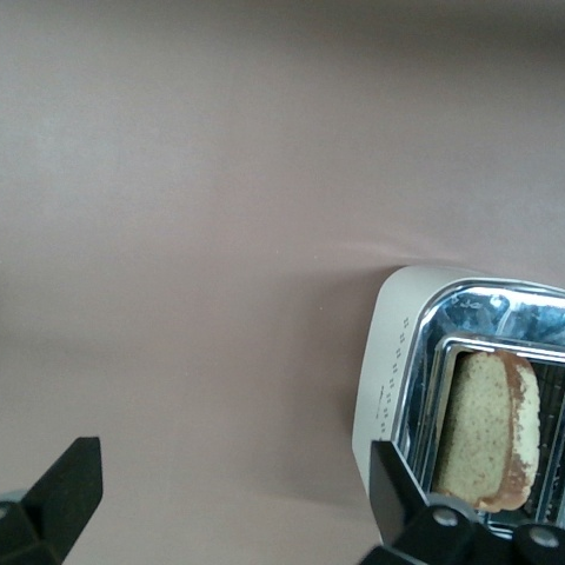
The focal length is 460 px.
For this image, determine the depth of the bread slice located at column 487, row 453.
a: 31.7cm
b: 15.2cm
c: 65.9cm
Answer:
a
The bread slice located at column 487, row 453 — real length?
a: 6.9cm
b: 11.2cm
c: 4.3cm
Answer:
b
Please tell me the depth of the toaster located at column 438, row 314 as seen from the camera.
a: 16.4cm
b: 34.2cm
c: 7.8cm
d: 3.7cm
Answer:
b
